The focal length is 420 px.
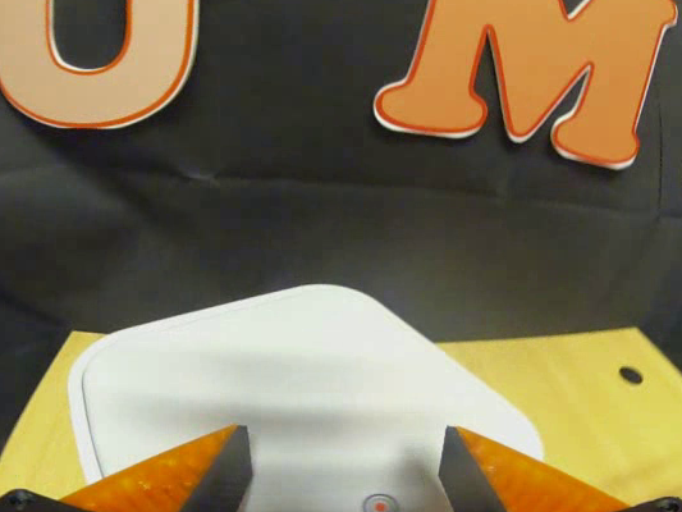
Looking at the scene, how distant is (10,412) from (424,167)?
96.9 centimetres

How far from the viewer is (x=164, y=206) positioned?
1.517 feet

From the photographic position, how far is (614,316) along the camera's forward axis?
0.717 m

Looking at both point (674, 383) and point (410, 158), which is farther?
point (674, 383)

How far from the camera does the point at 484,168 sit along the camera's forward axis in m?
0.462

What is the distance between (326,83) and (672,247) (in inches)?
28.12

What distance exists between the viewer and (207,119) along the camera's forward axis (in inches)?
15.53

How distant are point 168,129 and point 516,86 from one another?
0.384 metres

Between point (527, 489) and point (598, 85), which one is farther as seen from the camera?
point (598, 85)

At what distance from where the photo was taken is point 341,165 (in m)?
0.448

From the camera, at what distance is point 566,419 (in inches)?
21.42

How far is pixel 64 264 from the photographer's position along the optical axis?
19.65 inches

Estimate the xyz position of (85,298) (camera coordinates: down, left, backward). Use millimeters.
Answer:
(71, 399, -547)

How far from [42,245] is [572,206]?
2.471 feet

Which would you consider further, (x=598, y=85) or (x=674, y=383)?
(x=674, y=383)

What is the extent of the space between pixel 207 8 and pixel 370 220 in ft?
1.096

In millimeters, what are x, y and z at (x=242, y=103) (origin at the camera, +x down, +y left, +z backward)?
(-179, 100, -387)

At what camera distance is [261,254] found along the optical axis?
1.716 feet

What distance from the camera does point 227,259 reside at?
524mm

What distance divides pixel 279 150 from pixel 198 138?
90 millimetres

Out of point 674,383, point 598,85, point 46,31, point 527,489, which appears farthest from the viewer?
point 674,383

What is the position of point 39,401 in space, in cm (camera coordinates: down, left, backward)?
(26.9, 50.9, -50.9)

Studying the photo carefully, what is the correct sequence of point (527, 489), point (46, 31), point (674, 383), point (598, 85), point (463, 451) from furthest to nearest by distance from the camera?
point (674, 383) > point (598, 85) > point (46, 31) > point (463, 451) > point (527, 489)
